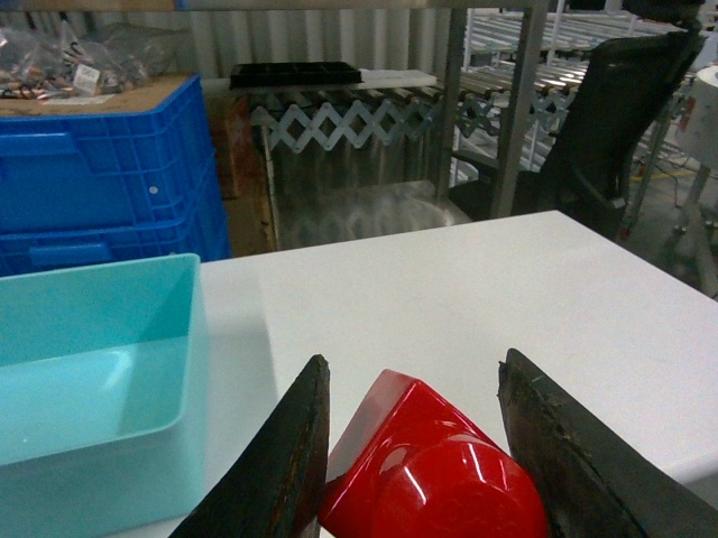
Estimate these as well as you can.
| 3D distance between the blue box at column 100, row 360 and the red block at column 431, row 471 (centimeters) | 50.3 |
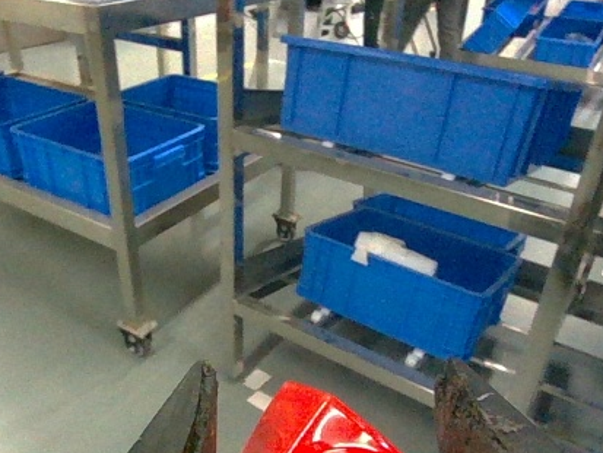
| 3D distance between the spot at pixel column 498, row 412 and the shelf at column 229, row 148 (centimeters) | 111.9 |
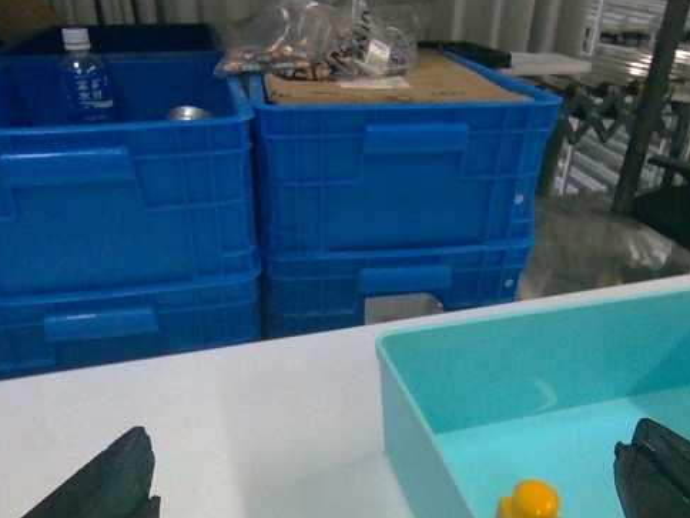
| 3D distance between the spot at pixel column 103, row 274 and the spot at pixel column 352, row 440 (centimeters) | 28.9 |
